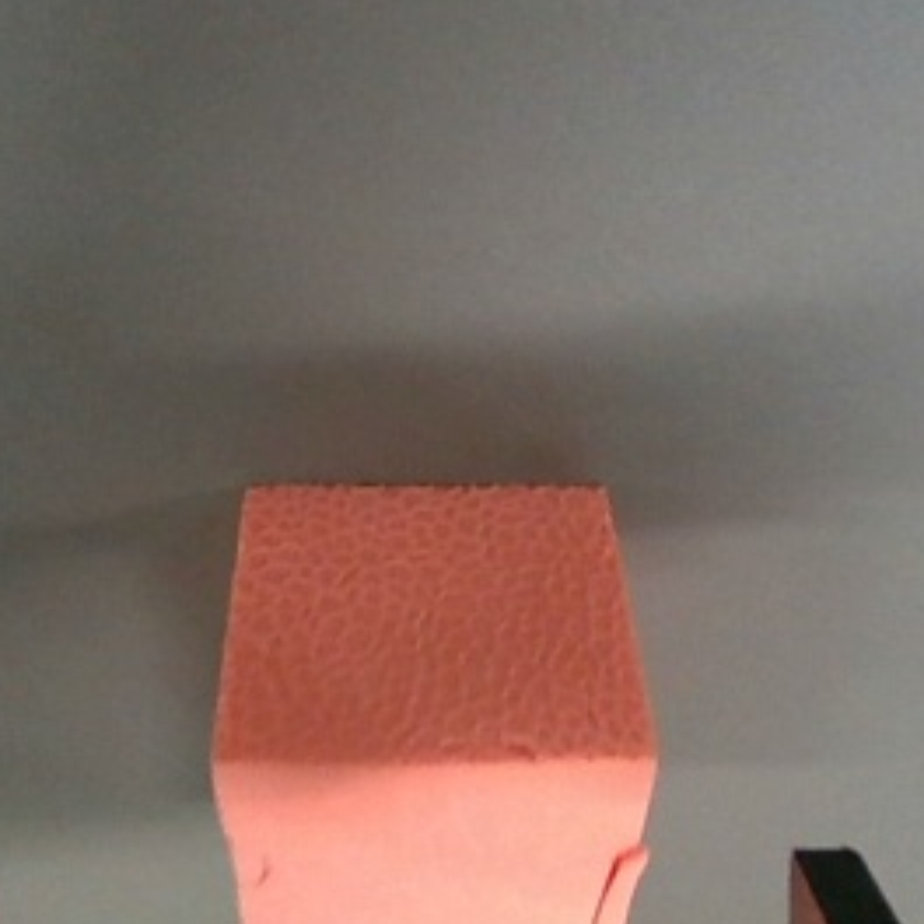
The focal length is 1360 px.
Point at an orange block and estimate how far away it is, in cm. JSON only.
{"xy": [432, 736], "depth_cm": 18.4}
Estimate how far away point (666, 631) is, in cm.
25.0
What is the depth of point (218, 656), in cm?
24.9
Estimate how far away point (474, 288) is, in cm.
21.0
